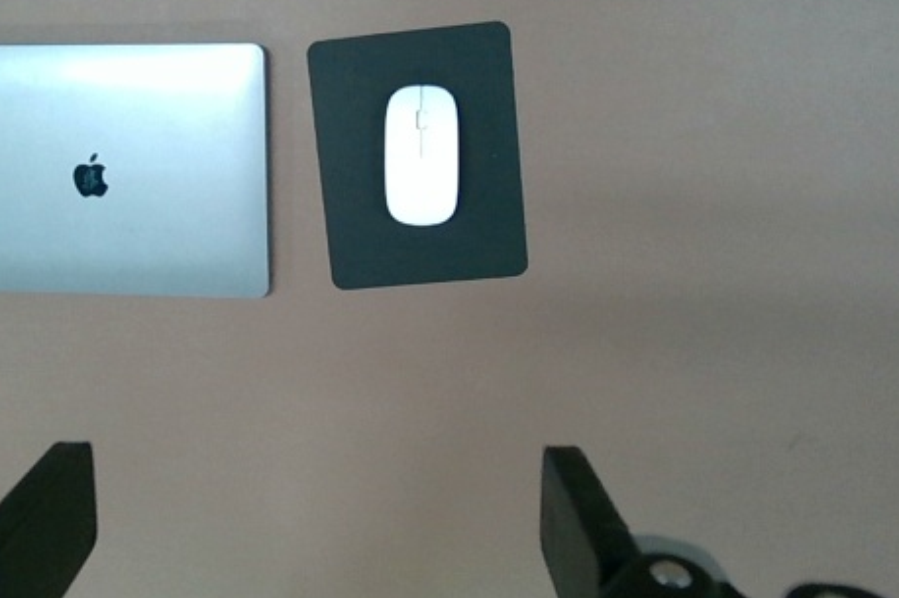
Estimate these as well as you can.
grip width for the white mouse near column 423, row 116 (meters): 0.06
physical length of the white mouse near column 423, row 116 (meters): 0.11
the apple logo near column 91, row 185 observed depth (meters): 0.64
